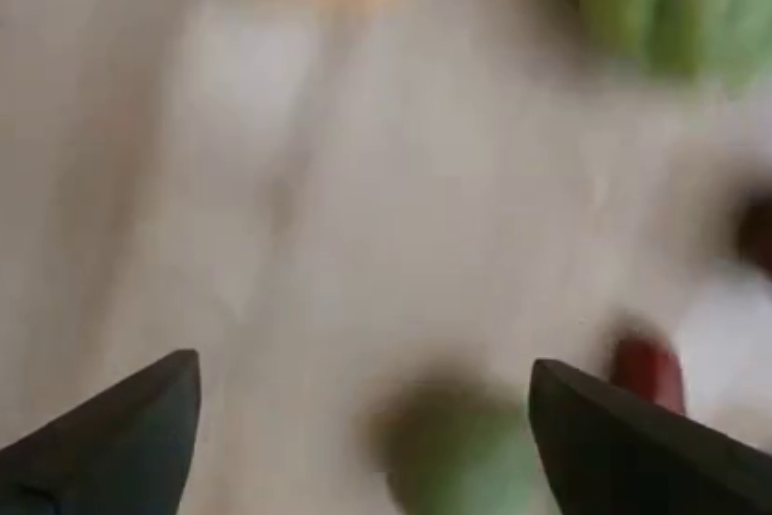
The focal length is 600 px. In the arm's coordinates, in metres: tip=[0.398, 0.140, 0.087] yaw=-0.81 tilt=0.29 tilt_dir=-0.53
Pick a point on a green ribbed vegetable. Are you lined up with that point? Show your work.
Green ribbed vegetable: at (702, 6)
Going straight down, the gripper lands at: (274, 256)
Gap right in the image ≈ 0.109 m
Gap up in the image ≈ 0.073 m
Image right, in the arm's axes = (cos(yaw), sin(yaw)) = (cos(-0.81), sin(-0.81)) = (0.689, -0.724)
Image up, in the arm's axes = (-sin(yaw), cos(yaw)) = (0.724, 0.689)
Move = gap right × image right + gap up × image up = 0.109 × (0.689, -0.724) + 0.073 × (0.724, 0.689) = (0.128, -0.029) m
New position = tip + move = (0.398, 0.140) + (0.128, -0.029) = (0.526, 0.111) m
Distance to move = √(0.128² + (-0.029)²) = 0.131 m
Lined up (within 0.02 m)? 0.131 ≥ 0.02, so no
